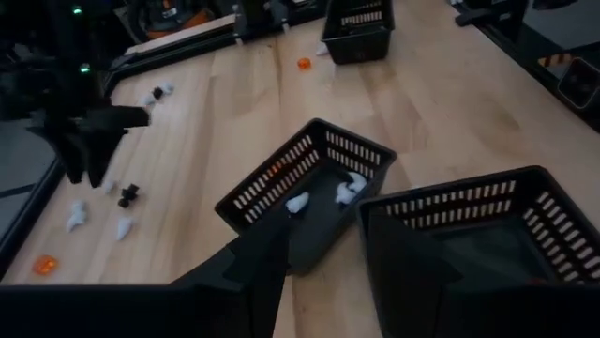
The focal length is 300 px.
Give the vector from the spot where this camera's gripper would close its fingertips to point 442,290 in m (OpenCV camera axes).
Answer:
(0.017, 0.004, -0.051)

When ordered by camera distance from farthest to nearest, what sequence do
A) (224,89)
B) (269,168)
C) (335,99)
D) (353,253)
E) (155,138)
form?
(224,89), (155,138), (335,99), (269,168), (353,253)

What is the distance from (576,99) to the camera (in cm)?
31.9

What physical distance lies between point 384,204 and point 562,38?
6.901ft

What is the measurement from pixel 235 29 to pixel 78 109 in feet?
1.428

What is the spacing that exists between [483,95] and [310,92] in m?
0.237

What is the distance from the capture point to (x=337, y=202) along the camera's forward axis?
328 mm

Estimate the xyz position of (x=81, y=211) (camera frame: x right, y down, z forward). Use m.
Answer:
(-0.313, 0.057, 0.425)

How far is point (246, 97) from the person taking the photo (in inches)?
20.37

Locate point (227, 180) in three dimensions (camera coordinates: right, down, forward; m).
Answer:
(-0.098, 0.012, 0.397)

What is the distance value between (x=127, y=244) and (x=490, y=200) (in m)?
0.398

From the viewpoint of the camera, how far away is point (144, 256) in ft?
1.153

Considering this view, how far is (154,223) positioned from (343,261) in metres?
0.246

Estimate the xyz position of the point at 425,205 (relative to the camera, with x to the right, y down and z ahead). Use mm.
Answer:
(108, 29, 264)

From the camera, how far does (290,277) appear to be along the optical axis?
28.9cm

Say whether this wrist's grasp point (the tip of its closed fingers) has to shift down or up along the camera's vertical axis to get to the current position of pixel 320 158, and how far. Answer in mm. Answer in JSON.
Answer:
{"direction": "up", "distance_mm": 35}

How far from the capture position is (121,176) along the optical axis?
0.463 m

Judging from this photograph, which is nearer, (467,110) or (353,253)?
(353,253)

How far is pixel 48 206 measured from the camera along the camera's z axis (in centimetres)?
46.4

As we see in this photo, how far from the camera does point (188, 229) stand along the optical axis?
0.361 m

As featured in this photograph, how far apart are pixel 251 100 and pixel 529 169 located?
15.42 inches

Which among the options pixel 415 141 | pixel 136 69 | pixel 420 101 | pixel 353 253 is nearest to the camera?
pixel 353 253

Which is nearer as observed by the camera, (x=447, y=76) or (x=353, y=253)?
(x=353, y=253)

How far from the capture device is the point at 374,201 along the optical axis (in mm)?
258

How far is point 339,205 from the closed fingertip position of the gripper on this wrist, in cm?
21.9

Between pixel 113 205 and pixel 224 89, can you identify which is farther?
pixel 224 89

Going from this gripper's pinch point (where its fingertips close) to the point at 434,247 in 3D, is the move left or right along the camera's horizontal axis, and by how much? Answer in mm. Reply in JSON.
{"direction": "right", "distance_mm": 22}
